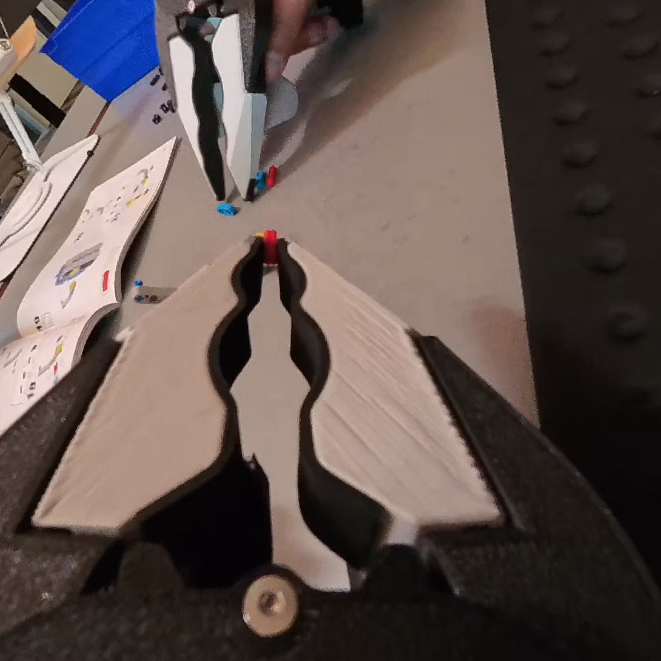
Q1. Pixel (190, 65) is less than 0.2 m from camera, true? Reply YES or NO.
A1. NO

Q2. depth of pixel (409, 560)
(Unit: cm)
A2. 6.3 cm

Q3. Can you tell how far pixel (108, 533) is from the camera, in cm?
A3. 6.2 cm

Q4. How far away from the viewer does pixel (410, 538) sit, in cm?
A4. 6.7 cm

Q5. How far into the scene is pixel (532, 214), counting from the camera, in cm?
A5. 16.7 cm

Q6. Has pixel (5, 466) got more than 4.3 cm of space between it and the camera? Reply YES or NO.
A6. YES

